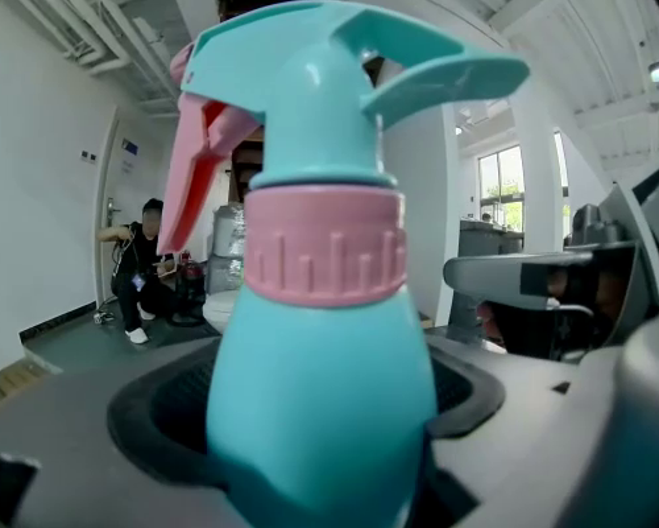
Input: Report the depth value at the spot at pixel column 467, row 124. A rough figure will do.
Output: 516 cm
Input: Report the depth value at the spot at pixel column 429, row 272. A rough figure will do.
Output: 104 cm
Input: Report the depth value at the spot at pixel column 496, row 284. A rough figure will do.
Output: 11 cm
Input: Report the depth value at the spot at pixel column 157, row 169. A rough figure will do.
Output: 193 cm
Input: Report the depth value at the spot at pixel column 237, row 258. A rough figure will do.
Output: 139 cm
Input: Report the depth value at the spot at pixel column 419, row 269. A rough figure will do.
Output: 111 cm
